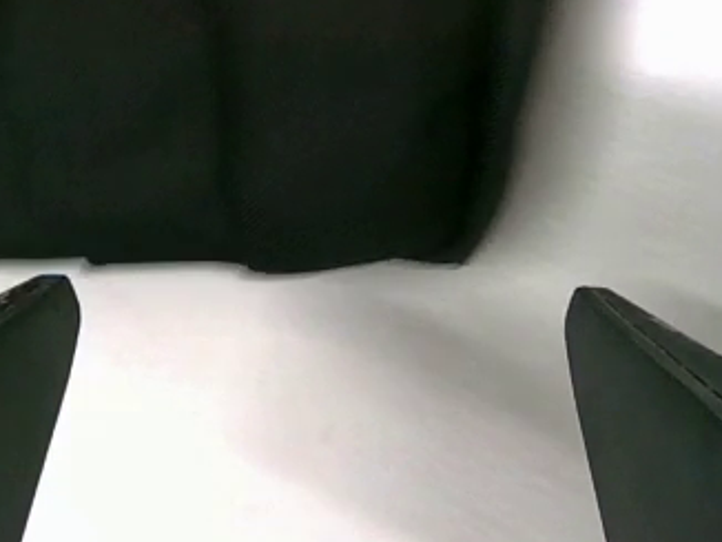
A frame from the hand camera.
Query: How far is the spot at <714, 383> from me, looking through this camera?
Result: 101 millimetres
Query: which one is more distant the spot at <503, 293> or the spot at <169, 60>
Result: the spot at <503, 293>
Query: quick check: the spot at <140, 478> or the spot at <446, 63> closer to cam?
Result: the spot at <446, 63>
Query: Taking depth into account, what's the distance between the spot at <446, 63> and the spot at <503, 293>?
Result: 66 millimetres
Query: How far does the spot at <140, 478> sit from the spot at <140, 63>?
Result: 171 millimetres
Query: How far is the spot at <140, 63> from where the picture was taken?
Result: 189 millimetres
Query: How far into the scene is the spot at <317, 100>, counting from the camera?
Result: 187 millimetres
Query: How much is the distance from the spot at <317, 100> to the spot at <714, 383>?
Result: 112 millimetres
